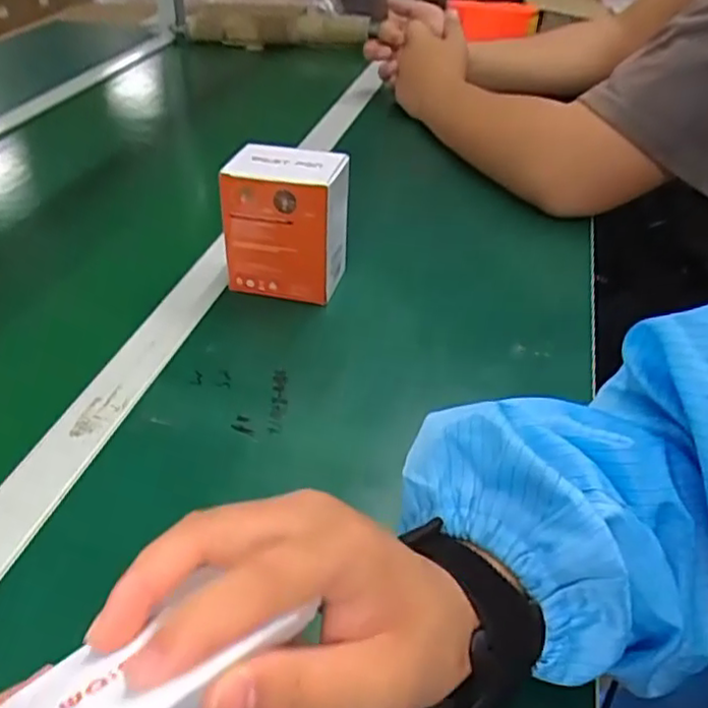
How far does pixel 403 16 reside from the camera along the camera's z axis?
93.4cm

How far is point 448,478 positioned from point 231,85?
4.077 feet

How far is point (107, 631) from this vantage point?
0.607 feet

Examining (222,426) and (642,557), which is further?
(222,426)

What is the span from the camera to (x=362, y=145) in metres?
0.871

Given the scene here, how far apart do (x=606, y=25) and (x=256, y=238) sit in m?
0.680

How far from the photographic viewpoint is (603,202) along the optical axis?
874 millimetres

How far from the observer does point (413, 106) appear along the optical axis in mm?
939

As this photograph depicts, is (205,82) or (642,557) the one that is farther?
(205,82)

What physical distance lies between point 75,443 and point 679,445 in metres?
0.341

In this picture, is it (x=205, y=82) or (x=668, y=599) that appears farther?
(x=205, y=82)

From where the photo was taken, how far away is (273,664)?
0.175m

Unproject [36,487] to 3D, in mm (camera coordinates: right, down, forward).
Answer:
(-190, 80, 376)

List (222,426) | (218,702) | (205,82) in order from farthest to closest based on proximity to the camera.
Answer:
(205,82), (222,426), (218,702)

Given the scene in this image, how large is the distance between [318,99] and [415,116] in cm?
44.7

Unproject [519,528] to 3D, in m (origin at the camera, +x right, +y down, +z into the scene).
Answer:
(0.063, 0.067, 0.257)

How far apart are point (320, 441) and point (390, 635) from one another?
239 mm

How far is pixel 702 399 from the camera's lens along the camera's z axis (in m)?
0.286

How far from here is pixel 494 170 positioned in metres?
0.897

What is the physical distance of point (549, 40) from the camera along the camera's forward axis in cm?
95.4

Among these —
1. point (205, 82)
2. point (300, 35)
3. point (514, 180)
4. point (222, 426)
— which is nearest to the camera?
point (222, 426)

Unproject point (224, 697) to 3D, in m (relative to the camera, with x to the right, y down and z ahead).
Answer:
(-0.034, 0.091, 0.166)
